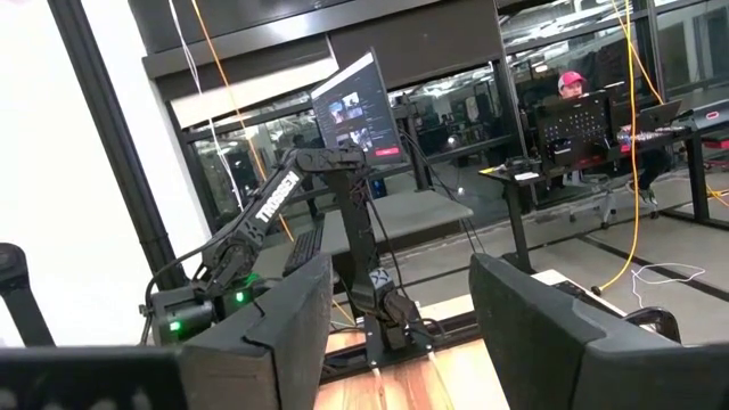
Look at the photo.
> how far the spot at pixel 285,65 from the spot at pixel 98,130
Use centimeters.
Roughly 312.7 centimeters in a straight line.
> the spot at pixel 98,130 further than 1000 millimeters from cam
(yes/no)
No.
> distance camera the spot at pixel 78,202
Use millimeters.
Roughly 2386 millimeters from the viewpoint.
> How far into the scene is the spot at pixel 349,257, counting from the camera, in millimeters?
That's 1070 millimeters.
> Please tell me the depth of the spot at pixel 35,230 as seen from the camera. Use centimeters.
It's roughly 213.9 centimeters from the lens.
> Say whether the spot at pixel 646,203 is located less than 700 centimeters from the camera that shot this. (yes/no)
Yes.
